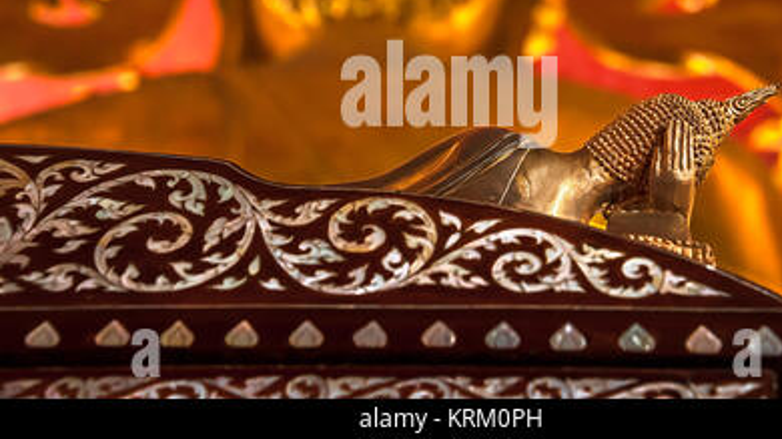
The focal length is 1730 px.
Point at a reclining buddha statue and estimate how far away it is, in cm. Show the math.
Location: (598, 171)
Endpoints: (353, 183), (774, 91)
Apparent span = √((774 − 353)² + (183 − 91)²) = 431 px
True span ≈ 32.0 cm
Distance from the camera = focal length × true span ÷ apparent span = 1730 × 32.0 ÷ 431 = 128.4 cm
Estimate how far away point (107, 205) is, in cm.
114.8
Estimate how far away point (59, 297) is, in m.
1.08
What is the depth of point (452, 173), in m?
1.27
